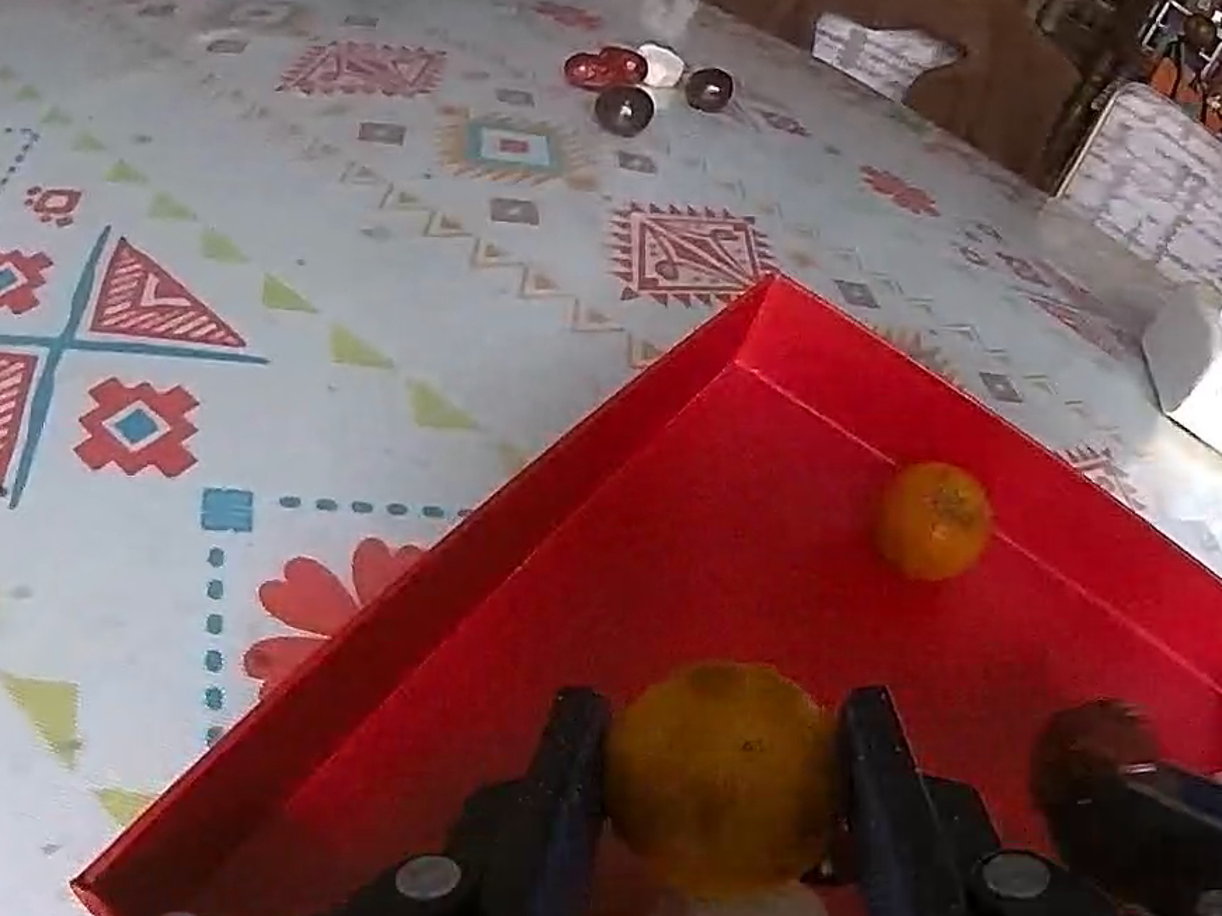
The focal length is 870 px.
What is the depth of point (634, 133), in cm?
37.1
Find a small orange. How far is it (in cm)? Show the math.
Position in the image: (933, 521)
Endpoints: (919, 583), (949, 463)
Apparent size = sqrt((949 - 919)^2 + (583 - 463)^2) = 124 px
Real size: about 3.2 cm
Distance = focal length * real size / apparent size = 870 * 3.2 / 124 = 22.5 cm
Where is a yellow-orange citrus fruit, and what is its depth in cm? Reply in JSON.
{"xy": [727, 777], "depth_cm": 10.4}
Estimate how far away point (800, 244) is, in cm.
35.6
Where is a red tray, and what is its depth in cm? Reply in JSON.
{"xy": [594, 525], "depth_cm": 19.6}
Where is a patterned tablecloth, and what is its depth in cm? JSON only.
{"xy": [103, 385], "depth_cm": 16.5}
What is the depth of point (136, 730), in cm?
12.1
